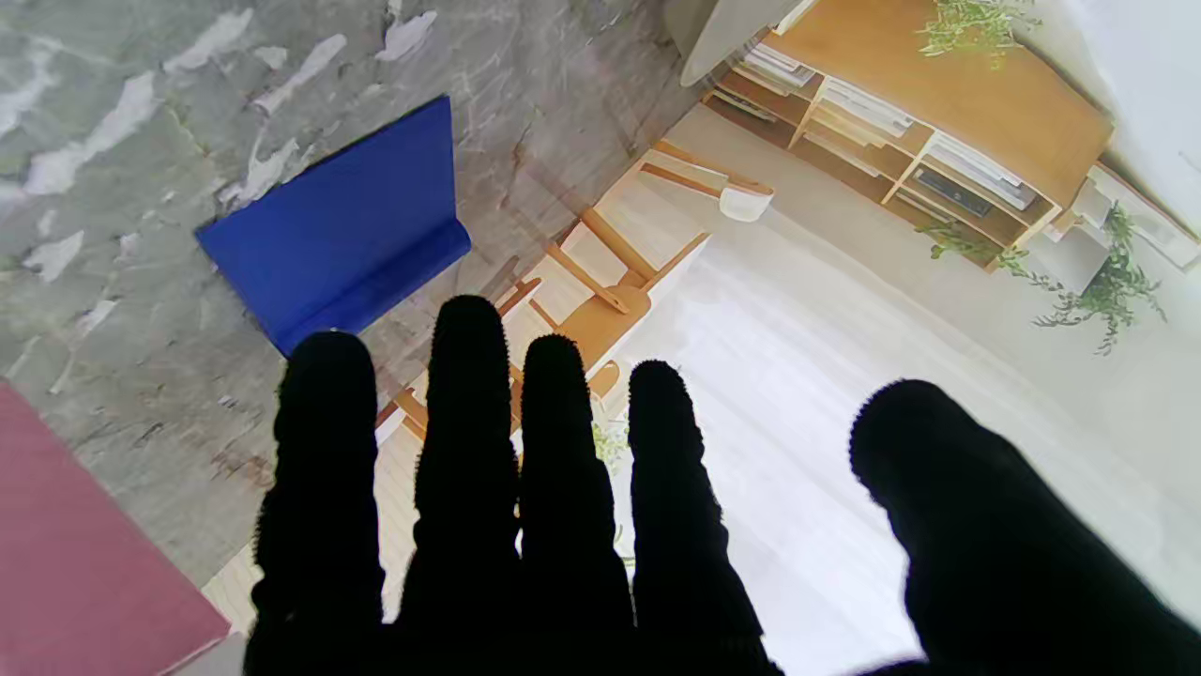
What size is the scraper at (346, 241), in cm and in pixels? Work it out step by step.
True size ~ 11.1 cm
Edge pixels: (242, 300), (454, 182)
Size in pixels = sqrt((454 - 242)**2 + (300 - 182)**2) = 243 px
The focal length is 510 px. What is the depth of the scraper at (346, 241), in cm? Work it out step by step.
Depth = focal length * true size / size in pixels = 510 * 11.1 / 243 = 23.3 cm
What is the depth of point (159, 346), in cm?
19.6
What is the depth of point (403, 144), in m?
0.218
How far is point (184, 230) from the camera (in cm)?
16.5
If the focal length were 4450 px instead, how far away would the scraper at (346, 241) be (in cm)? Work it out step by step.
Depth = focal length * true size / size in pixels = 4450 * 11.1 / 243 = 203.3 cm
